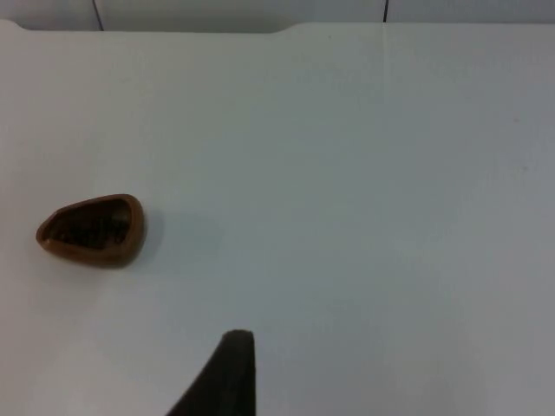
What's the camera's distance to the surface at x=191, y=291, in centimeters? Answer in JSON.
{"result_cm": 45.8}

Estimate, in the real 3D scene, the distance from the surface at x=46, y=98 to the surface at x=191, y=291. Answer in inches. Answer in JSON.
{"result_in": 13.6}

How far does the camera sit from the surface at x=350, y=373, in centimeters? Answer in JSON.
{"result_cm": 40.6}

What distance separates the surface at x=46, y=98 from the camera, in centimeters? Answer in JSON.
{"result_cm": 64.1}

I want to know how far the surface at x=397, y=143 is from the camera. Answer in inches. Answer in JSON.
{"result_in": 22.5}

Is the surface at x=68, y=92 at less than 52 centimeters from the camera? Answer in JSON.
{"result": false}

